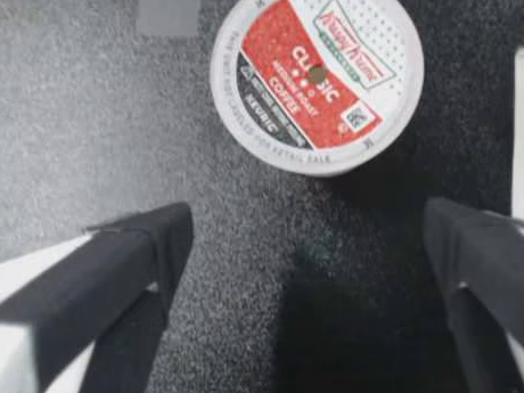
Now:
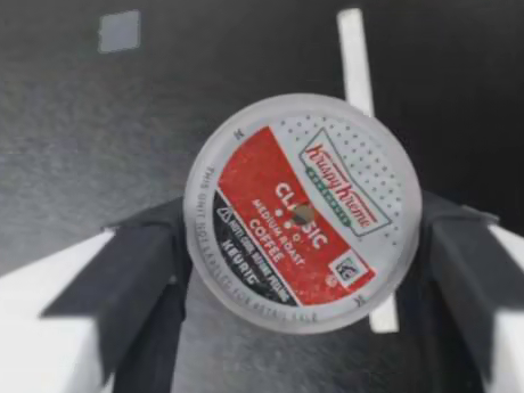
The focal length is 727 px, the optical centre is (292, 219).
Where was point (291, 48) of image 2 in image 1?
[437, 96]
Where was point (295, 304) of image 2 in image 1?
moved
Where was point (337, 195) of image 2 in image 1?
moved
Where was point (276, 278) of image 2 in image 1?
moved
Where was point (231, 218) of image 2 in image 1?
moved
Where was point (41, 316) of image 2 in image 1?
on the gripper
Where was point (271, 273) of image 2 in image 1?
moved
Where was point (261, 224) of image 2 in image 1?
moved
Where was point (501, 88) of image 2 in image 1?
out of view
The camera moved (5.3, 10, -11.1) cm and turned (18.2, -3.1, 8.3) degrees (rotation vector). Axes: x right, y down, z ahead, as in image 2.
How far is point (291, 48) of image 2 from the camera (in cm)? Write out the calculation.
Match in image 1: (437, 96)
Lens distortion: small
With the camera's turn undone = (437, 96) rotated by (-18.2, 3.1, -8.3) degrees = (475, 305)
Parallax in y = 305 - 48 = 257 px
Pixels from centre = 305 - 219 = 86 px
Depth = (focal length * move down - pixels from centre * move ahead) / parallax = (727 * 10 - 86 * (-11.1)) / 257 = (7270 - (-954.6)) / 257 = 8224.6 / 257 = 32.0 cm
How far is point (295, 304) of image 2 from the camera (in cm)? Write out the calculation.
Match in image 1: it moved, so can't triangulate
Depth by eye ~ 11.7 cm
